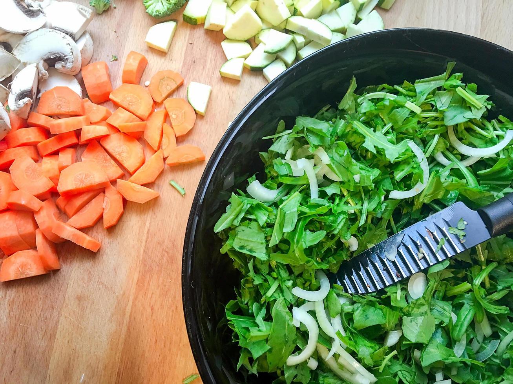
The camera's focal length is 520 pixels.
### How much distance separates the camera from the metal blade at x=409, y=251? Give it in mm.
around 296mm

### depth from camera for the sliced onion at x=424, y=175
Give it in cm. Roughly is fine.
around 30cm

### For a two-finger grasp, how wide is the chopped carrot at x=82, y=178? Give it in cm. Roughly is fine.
around 2cm

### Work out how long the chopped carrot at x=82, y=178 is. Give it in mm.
around 33mm

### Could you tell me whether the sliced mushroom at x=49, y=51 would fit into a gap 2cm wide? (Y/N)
N

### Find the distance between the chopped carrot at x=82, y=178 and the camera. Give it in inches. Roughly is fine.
around 14in

